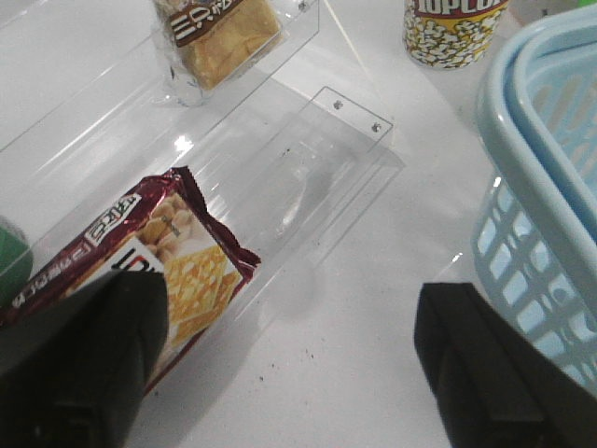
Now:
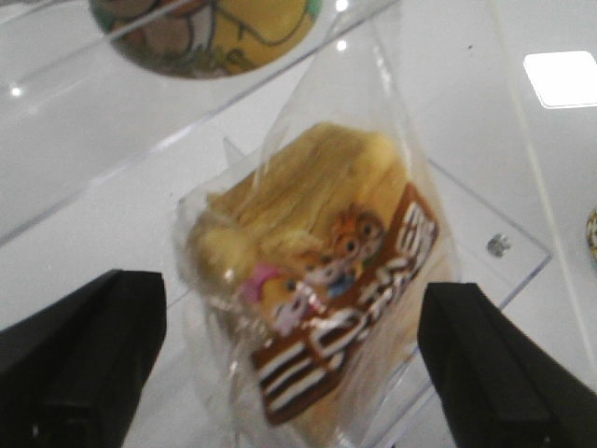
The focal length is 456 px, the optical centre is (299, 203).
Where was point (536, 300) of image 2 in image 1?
[370, 78]
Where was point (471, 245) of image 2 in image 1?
[332, 55]
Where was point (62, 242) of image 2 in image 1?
[70, 94]
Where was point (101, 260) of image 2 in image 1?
[98, 100]
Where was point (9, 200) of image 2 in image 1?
[29, 77]
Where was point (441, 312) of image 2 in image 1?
on the gripper
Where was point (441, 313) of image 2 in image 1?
on the gripper
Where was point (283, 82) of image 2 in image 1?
out of view
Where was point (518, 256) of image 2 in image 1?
[361, 57]
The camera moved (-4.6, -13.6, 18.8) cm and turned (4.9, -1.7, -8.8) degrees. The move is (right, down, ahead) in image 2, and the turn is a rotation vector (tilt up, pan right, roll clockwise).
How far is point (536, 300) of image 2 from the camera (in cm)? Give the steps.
Same point in image 1: (370, 78)
Lens distortion: small
With the camera's turn undone = (370, 78) rotated by (-4.9, 1.7, 8.8) degrees = (398, 131)
Parallax in y = 131 - 300 = -169 px
Pixels from centre = 131 - 203 = -72 px
Depth = (focal length * move down - pixels from centre * move ahead) / parallax = (456 * (-13.6) - (-72) * 18.8) / (-169) = (-6201.6 - (-1353.6)) / (-169) = -4848 / (-169) = 28.7 cm
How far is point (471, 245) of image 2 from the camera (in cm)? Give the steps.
Same point in image 1: (332, 55)
Lens distortion: small
With the camera's turn undone = (332, 55) rotated by (-4.9, 1.7, 8.8) degrees = (364, 104)
Parallax in y = 104 - 245 = -141 px
Pixels from centre = 104 - 203 = -99 px
Depth = (focal length * move down - pixels from centre * move ahead) / parallax = (456 * (-13.6) - (-99) * 18.8) / (-141) = (-6201.6 - (-1861.2)) / (-141) = -4340.4 / (-141) = 30.8 cm
